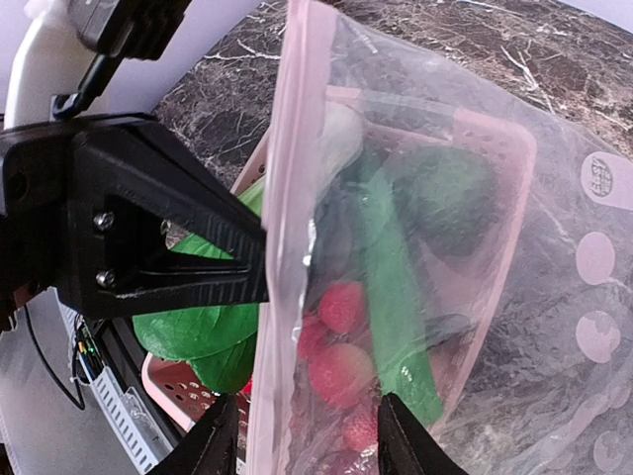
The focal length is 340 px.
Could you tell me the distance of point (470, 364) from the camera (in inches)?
6.52

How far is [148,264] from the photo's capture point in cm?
11.5

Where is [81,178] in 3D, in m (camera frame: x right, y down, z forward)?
(-0.066, -0.017, 0.083)

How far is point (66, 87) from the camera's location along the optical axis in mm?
91

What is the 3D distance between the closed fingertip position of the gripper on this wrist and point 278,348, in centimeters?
2.3

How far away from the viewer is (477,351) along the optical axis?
0.166 m

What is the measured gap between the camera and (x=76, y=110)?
0.097 metres

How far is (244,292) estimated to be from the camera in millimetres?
105

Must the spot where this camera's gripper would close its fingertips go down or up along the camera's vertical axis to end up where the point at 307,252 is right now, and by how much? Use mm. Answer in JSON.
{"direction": "up", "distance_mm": 48}

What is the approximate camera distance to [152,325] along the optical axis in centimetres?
18.1

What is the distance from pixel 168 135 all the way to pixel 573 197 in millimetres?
318

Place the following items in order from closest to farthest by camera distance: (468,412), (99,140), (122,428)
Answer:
(99,140) < (468,412) < (122,428)

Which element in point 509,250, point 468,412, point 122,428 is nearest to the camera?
point 509,250

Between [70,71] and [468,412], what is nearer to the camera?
[70,71]

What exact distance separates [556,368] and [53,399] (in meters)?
0.628

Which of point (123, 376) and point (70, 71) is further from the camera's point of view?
point (123, 376)

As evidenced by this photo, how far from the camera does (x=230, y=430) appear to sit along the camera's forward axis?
84mm

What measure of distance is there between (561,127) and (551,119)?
0.014m

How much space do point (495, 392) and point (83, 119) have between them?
0.988 ft

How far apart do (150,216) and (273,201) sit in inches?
2.05

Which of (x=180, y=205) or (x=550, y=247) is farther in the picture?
(x=550, y=247)

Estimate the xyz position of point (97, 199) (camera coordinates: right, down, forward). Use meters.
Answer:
(-0.062, -0.011, 0.087)

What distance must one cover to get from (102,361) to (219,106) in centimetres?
38.9

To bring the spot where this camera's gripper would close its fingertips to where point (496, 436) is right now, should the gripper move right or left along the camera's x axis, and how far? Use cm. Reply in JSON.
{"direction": "right", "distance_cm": 14.4}

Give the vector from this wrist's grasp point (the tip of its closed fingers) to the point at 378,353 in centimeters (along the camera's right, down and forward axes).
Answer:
(4.0, 1.4, 9.1)

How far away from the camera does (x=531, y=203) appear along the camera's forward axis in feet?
0.835

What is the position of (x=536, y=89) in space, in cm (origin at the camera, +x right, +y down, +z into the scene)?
(25.0, -16.2, 28.8)
